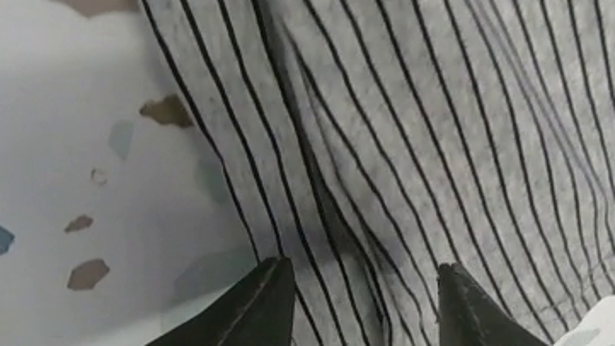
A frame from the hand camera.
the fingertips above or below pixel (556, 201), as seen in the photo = below
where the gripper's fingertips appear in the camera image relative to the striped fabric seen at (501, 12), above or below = below
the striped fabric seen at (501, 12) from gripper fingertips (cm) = 6.6
